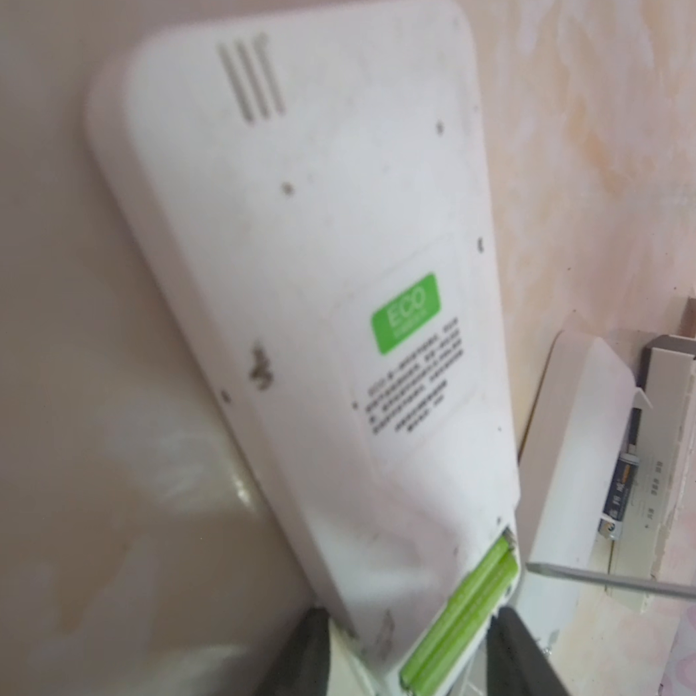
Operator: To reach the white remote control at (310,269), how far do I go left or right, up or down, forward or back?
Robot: 11 mm to the left / 74 mm up / 5 mm back
